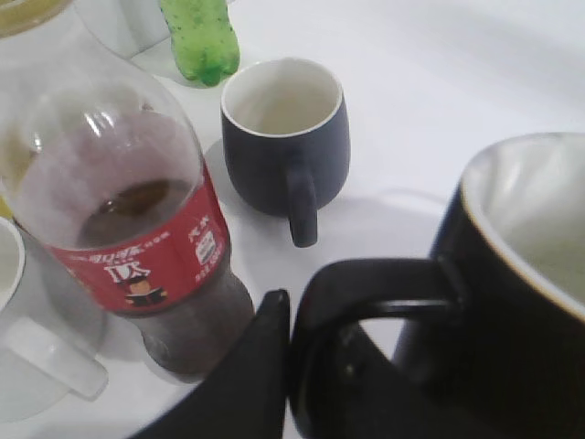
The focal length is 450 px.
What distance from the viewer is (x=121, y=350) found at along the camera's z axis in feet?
0.91

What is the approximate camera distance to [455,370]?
93 millimetres

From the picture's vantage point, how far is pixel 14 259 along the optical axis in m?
0.24

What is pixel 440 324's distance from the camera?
3.55 inches

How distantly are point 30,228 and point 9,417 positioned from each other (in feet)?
0.58

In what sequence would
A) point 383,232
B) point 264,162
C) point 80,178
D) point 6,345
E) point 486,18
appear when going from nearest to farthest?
point 80,178 → point 6,345 → point 264,162 → point 383,232 → point 486,18

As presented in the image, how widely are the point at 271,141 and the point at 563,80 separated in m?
0.30

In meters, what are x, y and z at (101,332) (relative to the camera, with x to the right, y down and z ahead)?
(-0.119, 0.080, 0.284)

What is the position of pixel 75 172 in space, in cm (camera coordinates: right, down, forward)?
(-6.3, -0.9, 13.1)

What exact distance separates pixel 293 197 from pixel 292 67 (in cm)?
9.6

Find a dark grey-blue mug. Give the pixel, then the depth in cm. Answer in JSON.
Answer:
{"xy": [288, 137], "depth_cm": 25.7}

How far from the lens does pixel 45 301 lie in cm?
22.3

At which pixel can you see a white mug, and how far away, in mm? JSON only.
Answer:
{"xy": [37, 347], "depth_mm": 208}

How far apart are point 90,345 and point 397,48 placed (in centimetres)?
37.0

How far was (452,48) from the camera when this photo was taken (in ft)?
1.44

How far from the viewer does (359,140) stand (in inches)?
14.72

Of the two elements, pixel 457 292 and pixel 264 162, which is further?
pixel 264 162

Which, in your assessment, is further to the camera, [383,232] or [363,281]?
[383,232]

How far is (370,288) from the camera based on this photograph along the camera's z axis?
88mm
